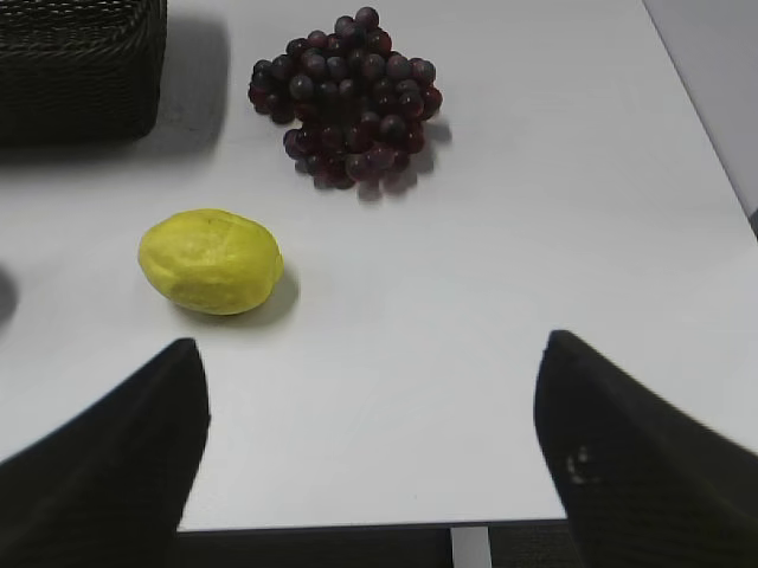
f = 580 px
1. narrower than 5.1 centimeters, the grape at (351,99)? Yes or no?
No.
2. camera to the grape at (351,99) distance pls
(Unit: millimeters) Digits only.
432
